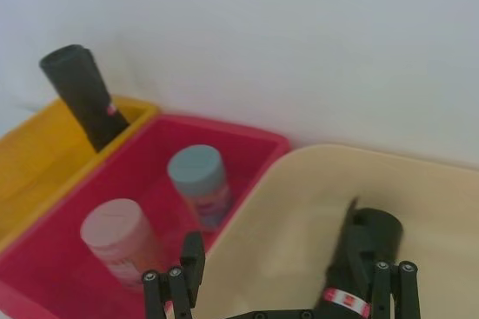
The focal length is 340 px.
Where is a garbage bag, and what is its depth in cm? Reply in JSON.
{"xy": [83, 89], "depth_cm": 35.2}
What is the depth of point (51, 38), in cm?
45.1
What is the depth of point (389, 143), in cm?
30.0
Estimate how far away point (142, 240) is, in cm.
27.8
